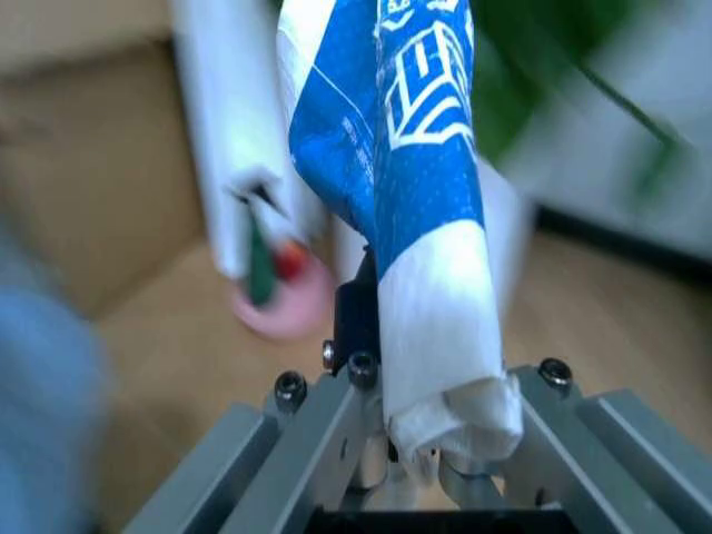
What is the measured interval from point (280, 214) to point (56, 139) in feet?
1.35

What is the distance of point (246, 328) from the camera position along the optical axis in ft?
2.51

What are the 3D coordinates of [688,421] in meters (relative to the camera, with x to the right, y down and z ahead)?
(0.578, 0.193, 0.601)

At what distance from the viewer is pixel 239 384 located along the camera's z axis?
0.68 meters

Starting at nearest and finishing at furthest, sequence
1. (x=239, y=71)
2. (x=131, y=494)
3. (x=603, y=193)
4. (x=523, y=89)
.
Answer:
(x=523, y=89)
(x=131, y=494)
(x=239, y=71)
(x=603, y=193)

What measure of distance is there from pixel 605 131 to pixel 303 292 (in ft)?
2.41

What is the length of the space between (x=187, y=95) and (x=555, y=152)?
0.88 meters

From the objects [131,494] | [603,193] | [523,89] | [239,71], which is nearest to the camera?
[523,89]

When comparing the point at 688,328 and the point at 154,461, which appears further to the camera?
the point at 688,328

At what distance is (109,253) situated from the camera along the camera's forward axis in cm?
77.5

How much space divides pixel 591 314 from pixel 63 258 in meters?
1.09

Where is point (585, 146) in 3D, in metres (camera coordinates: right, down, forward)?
(0.550, -0.217, 0.825)

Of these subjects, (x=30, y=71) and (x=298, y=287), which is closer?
(x=30, y=71)

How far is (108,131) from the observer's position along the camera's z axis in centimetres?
71.0

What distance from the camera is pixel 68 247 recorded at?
27.88 inches

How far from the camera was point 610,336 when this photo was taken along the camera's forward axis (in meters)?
0.72

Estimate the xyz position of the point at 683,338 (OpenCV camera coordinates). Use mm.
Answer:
(675, 104, 711)

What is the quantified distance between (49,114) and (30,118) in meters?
0.03

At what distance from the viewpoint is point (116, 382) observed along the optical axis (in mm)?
684

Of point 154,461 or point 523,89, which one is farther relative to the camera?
point 154,461

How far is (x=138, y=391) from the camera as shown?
67.1 cm

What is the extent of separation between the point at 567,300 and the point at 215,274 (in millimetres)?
821

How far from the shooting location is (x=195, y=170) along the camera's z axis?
2.921 ft
